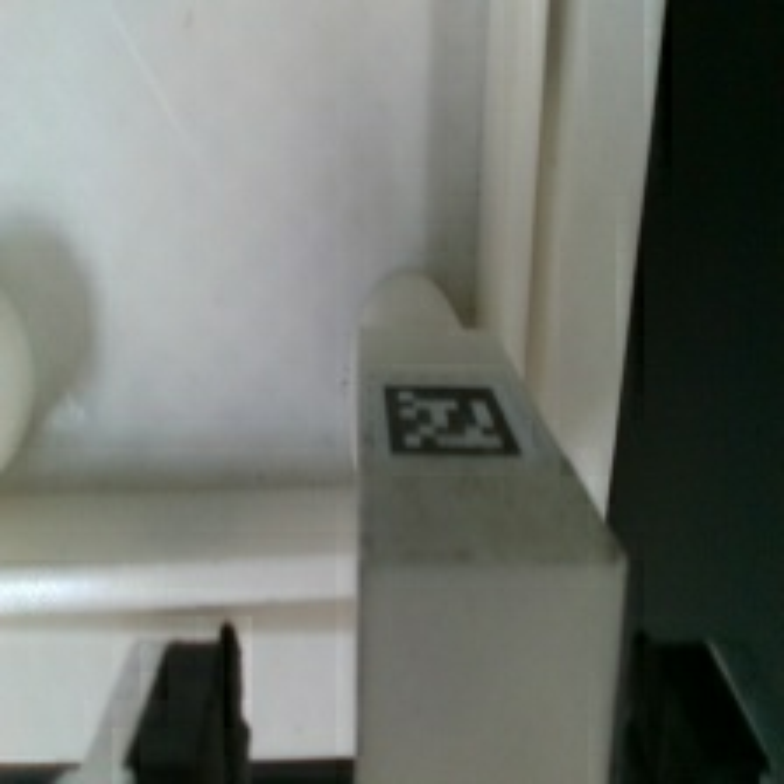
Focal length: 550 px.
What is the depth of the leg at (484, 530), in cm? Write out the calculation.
Real size ≈ 3.2 cm
Endpoints: (358, 530), (607, 530)
Size in pixels = 607 - 358 = 249 px
Depth = focal length × real size / size in pixels = 550 × 3.2 / 249 = 7.1 cm
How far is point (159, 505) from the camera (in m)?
0.150
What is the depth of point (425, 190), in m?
0.151
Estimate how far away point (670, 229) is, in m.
0.163
